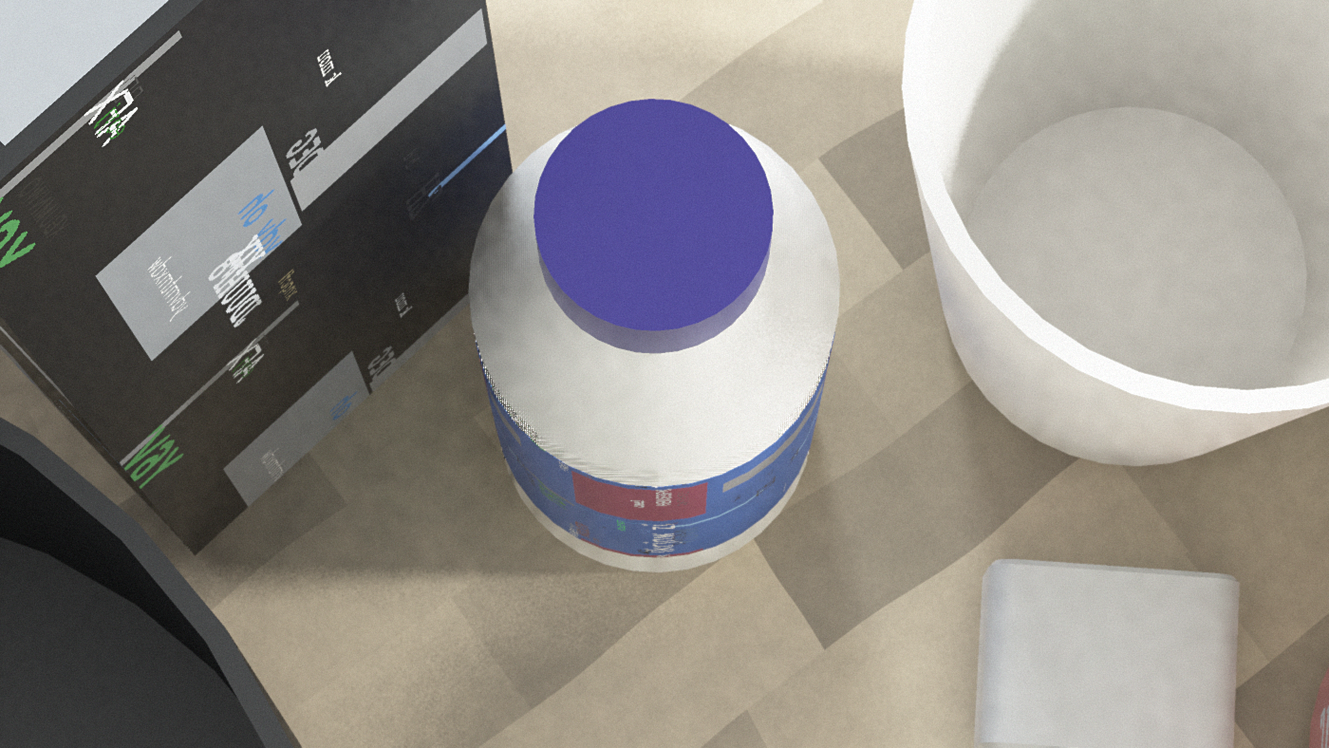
| pixel (916,13) depth (from camera) (m) | 0.465 |
| depth at the bottle at pixel (654,333) (m) | 0.437 |
| pixel (196,701) distance to camera (m) | 0.549 |
| depth at pixel (17,355) (m) | 0.489 |
